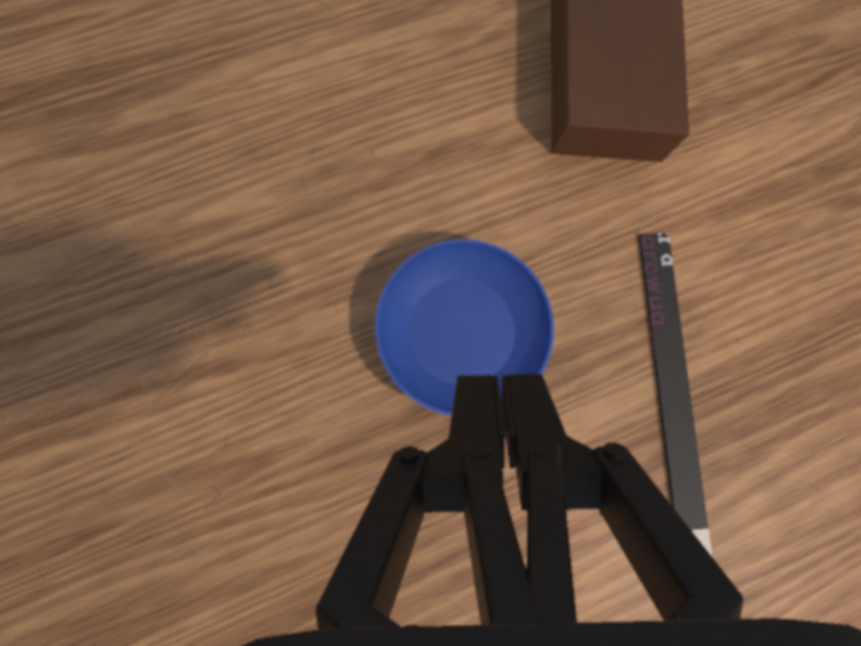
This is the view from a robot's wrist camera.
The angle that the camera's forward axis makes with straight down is 10 deg.
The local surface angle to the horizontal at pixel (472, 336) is 0 deg.
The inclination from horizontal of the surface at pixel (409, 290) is 41 deg.
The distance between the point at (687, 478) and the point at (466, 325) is 5 in.
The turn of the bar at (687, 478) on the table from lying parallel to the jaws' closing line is 87 deg.
